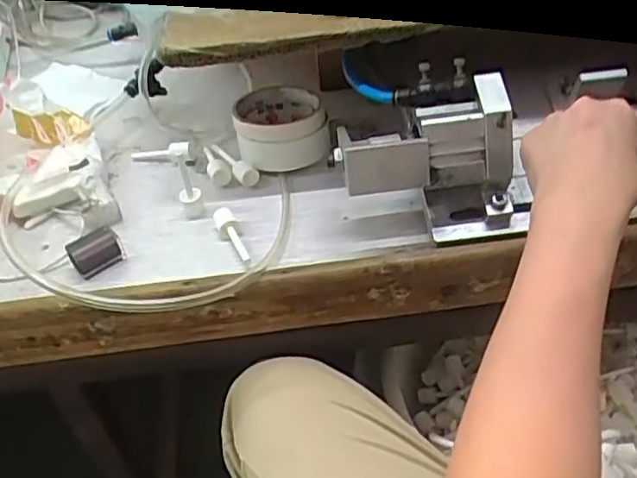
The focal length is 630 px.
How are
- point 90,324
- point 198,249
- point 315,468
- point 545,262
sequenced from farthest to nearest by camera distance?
1. point 198,249
2. point 90,324
3. point 315,468
4. point 545,262

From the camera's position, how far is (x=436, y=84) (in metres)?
0.471

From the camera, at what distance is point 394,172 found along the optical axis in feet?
1.503

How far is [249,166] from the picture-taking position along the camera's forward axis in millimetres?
585

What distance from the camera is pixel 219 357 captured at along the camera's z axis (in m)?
0.540

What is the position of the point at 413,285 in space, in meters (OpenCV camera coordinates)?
(0.076, 0.037, 0.498)

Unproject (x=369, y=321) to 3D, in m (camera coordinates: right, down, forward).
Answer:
(0.043, 0.069, 0.525)

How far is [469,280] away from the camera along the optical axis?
0.501 m

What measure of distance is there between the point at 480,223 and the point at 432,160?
0.225ft

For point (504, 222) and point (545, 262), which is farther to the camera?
point (504, 222)

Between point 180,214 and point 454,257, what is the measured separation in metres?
0.247

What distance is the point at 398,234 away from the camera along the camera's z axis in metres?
0.525

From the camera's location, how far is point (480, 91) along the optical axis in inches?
18.16

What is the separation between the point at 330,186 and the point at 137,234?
179 millimetres

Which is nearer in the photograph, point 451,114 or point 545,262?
point 545,262

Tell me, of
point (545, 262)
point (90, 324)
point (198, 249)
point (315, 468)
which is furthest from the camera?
point (198, 249)

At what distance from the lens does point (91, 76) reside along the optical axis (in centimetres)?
82.0

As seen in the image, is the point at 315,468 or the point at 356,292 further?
the point at 356,292

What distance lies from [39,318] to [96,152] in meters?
0.199

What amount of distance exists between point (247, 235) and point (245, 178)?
0.071 m

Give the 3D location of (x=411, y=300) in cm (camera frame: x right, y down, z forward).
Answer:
(7.5, 5.0, 51.0)

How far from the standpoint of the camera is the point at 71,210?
577mm

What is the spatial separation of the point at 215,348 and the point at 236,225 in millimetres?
105
